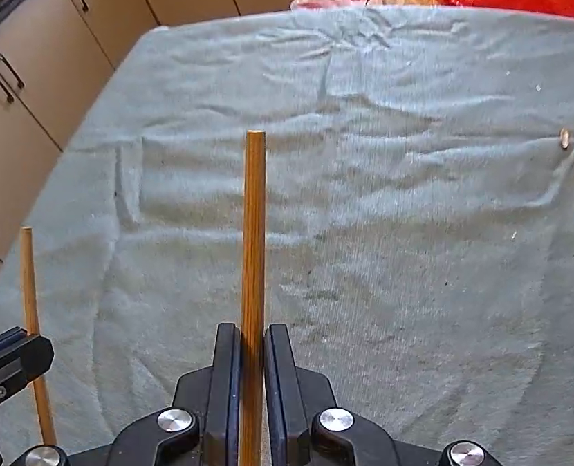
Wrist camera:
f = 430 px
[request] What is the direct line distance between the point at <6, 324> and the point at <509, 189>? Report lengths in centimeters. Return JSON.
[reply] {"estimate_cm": 43}
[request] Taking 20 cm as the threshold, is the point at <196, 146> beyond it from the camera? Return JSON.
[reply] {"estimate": true}
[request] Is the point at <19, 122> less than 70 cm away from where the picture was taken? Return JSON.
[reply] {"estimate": false}
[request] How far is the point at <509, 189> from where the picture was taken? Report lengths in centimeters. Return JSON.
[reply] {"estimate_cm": 29}
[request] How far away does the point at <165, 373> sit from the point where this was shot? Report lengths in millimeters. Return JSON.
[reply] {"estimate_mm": 266}
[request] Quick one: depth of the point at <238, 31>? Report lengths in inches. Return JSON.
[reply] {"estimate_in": 19}
